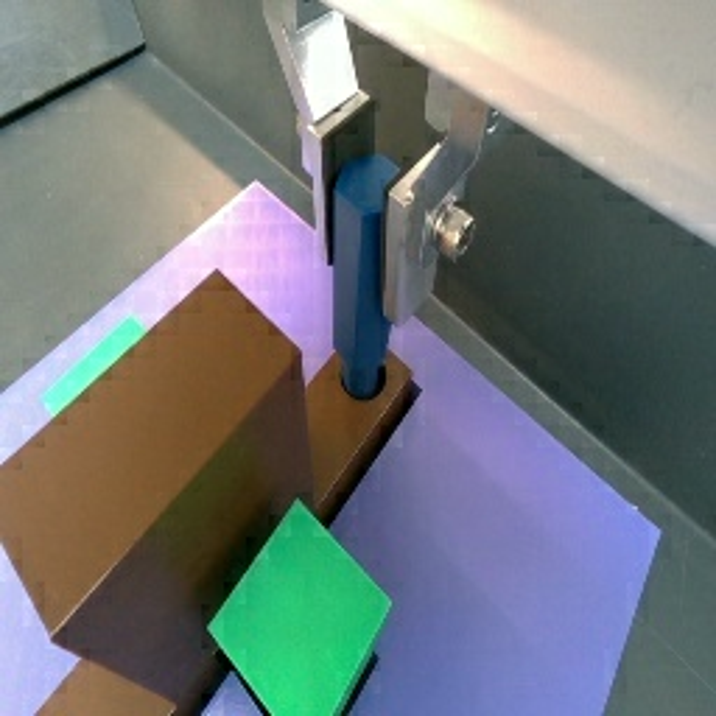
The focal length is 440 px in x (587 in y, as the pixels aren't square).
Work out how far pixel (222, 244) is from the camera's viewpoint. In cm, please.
22.2 centimetres.
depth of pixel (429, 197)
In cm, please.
11.0 centimetres.
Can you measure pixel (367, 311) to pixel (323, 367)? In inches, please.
1.5 inches.
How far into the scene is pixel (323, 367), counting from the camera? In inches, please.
7.2 inches.
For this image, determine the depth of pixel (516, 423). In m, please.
0.185 metres.
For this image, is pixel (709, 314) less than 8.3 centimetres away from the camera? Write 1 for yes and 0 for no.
0
